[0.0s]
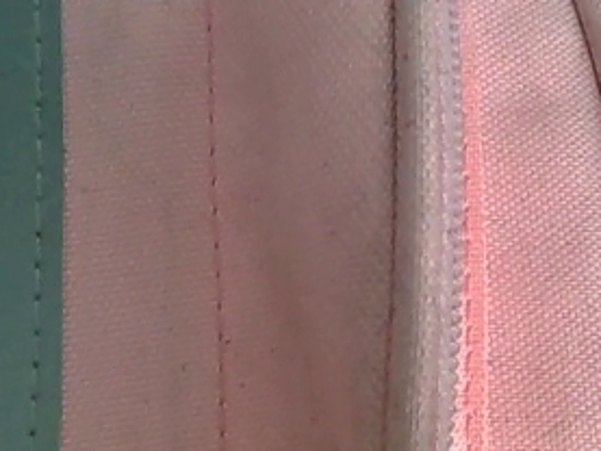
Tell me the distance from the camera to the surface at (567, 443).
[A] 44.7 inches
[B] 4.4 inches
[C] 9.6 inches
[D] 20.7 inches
[B]
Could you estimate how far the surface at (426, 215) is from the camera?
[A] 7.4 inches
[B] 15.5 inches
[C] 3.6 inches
[C]
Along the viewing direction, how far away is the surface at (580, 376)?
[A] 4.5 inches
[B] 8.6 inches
[A]
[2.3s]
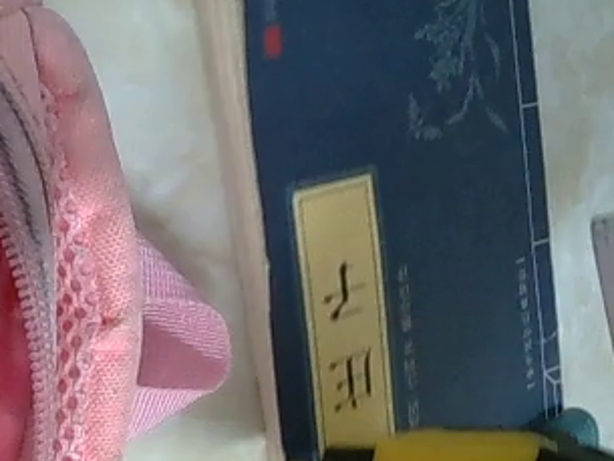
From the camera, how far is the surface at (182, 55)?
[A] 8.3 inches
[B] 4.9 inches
[A]
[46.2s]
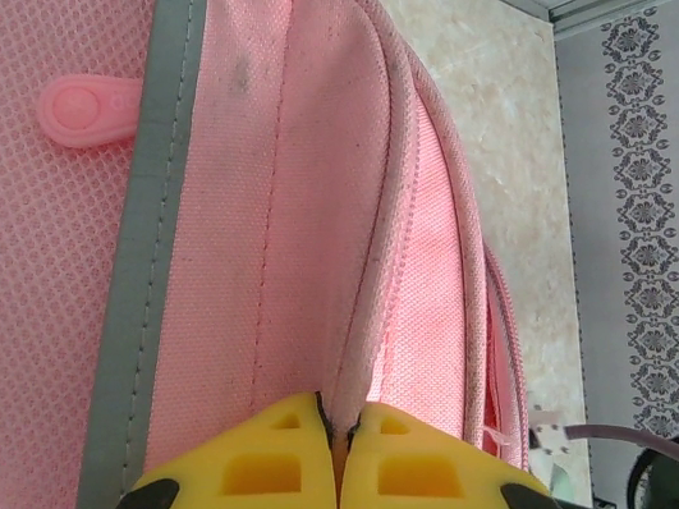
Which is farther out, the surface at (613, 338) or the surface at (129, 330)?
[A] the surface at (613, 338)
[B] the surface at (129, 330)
[A]
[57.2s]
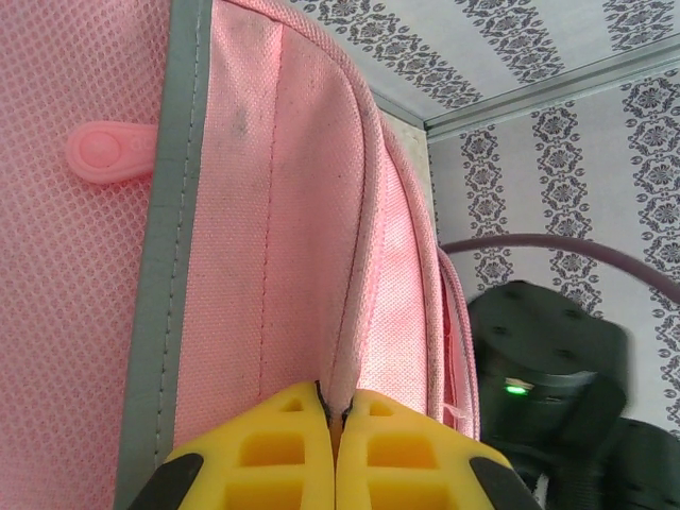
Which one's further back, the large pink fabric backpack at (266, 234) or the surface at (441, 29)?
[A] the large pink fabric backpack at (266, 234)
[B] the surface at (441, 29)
[B]
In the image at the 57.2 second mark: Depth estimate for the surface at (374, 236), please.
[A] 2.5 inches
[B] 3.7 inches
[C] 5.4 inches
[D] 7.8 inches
[B]
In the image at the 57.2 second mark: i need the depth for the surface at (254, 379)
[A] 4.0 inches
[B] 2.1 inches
[A]
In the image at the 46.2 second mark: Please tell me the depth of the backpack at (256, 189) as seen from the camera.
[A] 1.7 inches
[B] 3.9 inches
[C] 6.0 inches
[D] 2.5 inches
[B]
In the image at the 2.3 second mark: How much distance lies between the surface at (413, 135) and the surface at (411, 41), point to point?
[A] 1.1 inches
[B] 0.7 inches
[A]
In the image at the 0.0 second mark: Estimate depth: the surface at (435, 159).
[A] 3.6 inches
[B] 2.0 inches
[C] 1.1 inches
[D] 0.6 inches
[A]
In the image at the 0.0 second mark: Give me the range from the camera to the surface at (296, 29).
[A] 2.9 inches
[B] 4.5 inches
[B]
